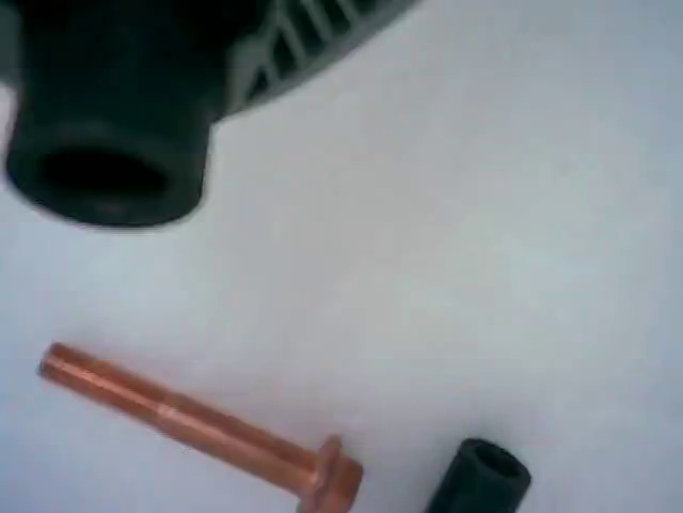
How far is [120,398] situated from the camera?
0.703 feet

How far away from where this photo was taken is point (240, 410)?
21.7cm

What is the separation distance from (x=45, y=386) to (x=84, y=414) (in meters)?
0.022

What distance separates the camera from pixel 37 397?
0.704 feet

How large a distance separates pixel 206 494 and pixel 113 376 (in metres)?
0.065

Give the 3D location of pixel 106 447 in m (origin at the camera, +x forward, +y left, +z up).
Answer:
(0.209, 0.098, -0.085)

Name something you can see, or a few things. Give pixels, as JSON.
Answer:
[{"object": "loose copper bolt", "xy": [197, 424]}, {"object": "loose black sleeve", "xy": [482, 481]}]

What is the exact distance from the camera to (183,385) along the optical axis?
0.219 meters

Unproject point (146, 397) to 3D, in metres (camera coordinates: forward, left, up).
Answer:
(0.214, 0.083, -0.065)

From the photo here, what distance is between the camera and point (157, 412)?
21.2 cm

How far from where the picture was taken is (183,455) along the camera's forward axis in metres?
0.209

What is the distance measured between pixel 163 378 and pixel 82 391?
3.5cm

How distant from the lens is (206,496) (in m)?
0.205

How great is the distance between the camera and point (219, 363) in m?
0.225

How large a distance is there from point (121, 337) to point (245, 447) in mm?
78
